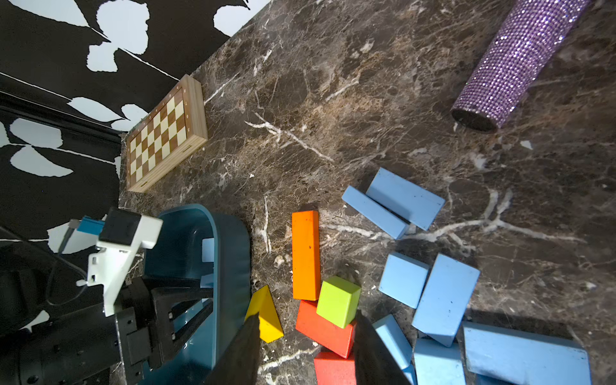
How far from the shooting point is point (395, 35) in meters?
0.231

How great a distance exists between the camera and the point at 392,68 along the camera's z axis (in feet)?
0.748

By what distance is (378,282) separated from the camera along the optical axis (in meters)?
0.210

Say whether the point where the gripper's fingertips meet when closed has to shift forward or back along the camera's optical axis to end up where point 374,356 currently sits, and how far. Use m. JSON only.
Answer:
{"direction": "back", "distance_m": 0.028}

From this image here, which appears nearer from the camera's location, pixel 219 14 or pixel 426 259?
pixel 426 259

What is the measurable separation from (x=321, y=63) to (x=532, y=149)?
228 millimetres

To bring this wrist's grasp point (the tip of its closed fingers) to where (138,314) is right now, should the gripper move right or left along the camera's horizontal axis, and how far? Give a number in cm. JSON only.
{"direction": "left", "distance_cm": 16.0}

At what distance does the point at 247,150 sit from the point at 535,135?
311 mm

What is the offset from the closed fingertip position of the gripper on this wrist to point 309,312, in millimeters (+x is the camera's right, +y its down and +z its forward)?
(4, 62, 131)

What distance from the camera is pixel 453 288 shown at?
0.549ft

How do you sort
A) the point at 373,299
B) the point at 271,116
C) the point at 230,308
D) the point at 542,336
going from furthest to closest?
the point at 271,116
the point at 230,308
the point at 373,299
the point at 542,336

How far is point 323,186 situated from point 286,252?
0.089 metres

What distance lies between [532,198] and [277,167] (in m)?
0.250

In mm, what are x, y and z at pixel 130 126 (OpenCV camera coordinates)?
(-491, -187, 604)

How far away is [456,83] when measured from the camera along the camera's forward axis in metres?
0.196

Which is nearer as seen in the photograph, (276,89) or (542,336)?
(542,336)

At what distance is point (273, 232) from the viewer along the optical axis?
0.282 metres

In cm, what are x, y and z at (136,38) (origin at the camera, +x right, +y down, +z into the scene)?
(-30.9, -27.3, 39.5)

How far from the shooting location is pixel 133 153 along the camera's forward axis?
0.465m

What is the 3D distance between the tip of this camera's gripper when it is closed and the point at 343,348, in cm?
14.0

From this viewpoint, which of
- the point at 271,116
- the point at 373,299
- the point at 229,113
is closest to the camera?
the point at 373,299

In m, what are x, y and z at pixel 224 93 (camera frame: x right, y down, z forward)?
(-0.141, -0.170, 0.377)

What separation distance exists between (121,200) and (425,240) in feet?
2.198

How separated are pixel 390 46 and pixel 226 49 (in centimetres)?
30.0

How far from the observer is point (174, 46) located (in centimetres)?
42.0

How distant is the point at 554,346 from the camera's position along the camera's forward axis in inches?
5.36

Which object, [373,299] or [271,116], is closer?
[373,299]
